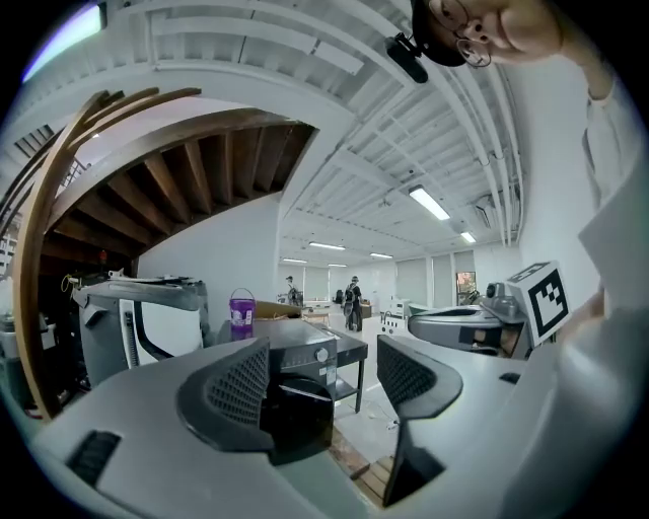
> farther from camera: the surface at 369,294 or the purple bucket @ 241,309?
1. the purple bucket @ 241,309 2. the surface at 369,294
2
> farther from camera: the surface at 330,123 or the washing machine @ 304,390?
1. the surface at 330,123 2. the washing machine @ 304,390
1
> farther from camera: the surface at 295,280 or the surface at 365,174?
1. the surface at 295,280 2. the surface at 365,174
1
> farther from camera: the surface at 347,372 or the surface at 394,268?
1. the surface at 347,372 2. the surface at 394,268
2
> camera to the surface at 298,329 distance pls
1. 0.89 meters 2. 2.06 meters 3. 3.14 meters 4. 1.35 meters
1
